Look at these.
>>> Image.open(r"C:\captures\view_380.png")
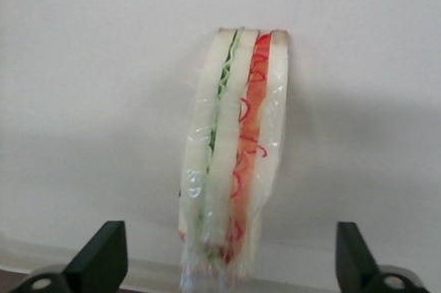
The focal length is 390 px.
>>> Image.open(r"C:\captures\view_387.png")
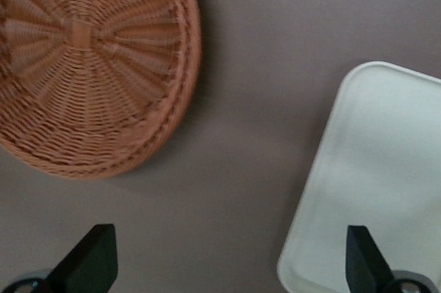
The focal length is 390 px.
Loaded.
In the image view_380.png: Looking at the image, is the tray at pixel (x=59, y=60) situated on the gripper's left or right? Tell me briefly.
It's left for the tray at pixel (x=59, y=60).
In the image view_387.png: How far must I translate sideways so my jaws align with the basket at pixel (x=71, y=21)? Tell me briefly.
Estimate: 19.4 centimeters to the left.
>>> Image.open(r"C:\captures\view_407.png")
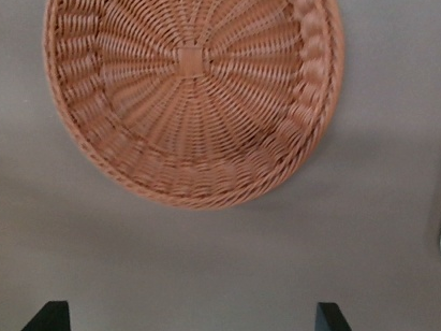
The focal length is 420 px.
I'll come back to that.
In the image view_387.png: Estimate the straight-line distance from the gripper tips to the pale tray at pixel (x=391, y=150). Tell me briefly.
Roughly 25.7 centimeters.
